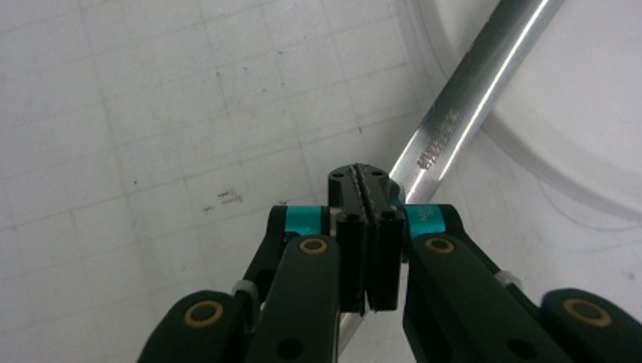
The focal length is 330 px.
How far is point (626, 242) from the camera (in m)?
0.12
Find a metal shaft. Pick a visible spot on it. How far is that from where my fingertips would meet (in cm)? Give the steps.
Where the fingertips would meet: pixel (346, 200), depth ≈ 11.2 cm
Metal shaft: pixel (514, 27), depth ≈ 10.4 cm
Forward = object depth - fingertip depth = 10.4 - 11.2 = -0.8 cm
Right of the fingertips ≈ 5.3 cm
Down from the fingertips ≈ -5.5 cm
Distance = √(forward² + right² + down²) = √((-0.8)² + 5.3² + (-5.5)²) = 7.7 cm
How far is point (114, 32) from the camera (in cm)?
13.2
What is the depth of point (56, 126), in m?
0.13
